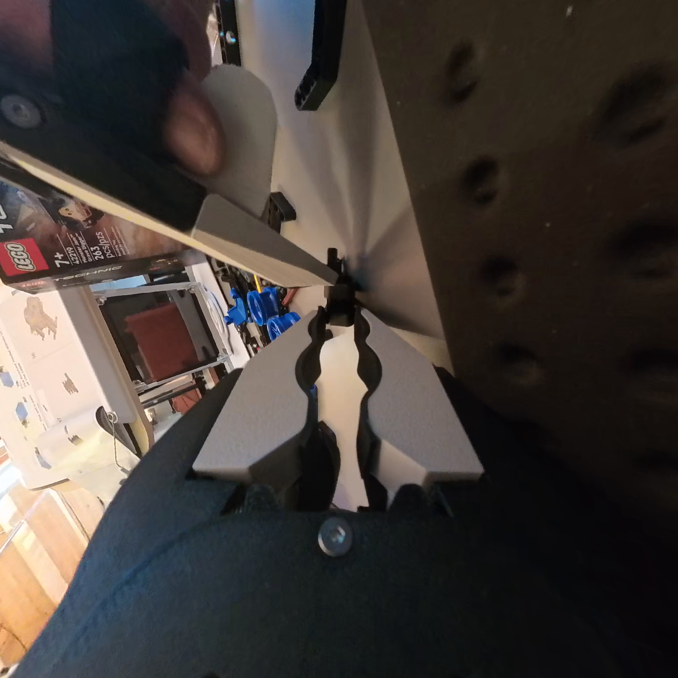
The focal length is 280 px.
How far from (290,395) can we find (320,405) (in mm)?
182

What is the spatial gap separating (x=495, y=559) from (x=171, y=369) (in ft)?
5.212

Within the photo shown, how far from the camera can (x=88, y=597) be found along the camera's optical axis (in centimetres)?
4.5

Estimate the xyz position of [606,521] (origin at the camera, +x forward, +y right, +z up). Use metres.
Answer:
(0.069, 0.065, -0.044)

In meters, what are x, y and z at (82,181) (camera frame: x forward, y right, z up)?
(0.070, -0.063, 0.039)

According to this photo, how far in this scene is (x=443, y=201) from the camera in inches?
2.95

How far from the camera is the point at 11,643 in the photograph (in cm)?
316.3

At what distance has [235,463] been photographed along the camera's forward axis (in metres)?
0.064

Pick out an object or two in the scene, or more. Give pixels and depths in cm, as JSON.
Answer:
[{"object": "thin black pin", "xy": [333, 254], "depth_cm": 14.3}, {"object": "set box", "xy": [73, 254], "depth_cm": 28.2}, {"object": "small black connector", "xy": [340, 307], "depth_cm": 14.2}]

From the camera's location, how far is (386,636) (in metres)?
0.039

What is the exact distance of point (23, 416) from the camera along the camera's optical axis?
0.420 metres

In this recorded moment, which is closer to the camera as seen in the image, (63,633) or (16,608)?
(63,633)

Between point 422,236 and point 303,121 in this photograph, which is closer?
point 422,236

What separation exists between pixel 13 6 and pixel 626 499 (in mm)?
169

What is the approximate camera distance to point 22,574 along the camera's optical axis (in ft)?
11.117

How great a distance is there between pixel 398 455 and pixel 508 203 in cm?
6.1

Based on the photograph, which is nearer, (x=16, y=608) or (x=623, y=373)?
(x=623, y=373)

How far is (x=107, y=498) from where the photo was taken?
1.361ft
